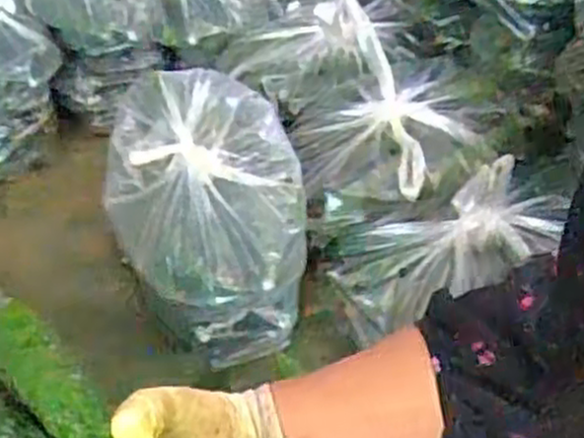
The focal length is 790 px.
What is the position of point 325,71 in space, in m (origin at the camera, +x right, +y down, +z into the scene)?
(0.049, -0.218, 1.162)

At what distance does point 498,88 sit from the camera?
1.106 meters

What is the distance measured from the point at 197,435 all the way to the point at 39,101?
860 millimetres

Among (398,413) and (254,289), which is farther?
(254,289)

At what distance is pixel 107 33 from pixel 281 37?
0.868ft

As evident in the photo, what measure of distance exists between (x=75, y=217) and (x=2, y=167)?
0.430 ft

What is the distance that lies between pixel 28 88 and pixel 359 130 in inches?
19.32

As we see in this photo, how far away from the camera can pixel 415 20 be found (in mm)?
1328

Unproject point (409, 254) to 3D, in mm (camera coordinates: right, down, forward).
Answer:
(146, 43, 971)

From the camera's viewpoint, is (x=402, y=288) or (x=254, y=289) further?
(x=402, y=288)

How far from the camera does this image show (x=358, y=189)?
972 mm

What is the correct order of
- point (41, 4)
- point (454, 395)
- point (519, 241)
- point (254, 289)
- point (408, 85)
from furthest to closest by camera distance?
point (41, 4) → point (408, 85) → point (519, 241) → point (254, 289) → point (454, 395)

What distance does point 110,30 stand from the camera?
1.167m

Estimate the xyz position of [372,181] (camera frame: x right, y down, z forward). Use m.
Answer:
(0.100, -0.047, 0.977)

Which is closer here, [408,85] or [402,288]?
[402,288]

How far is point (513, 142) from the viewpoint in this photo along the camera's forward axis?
1.049 m

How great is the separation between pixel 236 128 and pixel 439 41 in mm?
502

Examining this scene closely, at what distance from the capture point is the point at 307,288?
97.0 centimetres

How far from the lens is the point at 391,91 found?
1.042 m

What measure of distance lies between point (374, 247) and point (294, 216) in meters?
0.153

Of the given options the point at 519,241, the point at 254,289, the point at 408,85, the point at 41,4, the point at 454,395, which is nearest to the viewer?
the point at 454,395

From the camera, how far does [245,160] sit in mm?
891

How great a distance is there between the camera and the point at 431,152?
100.0cm
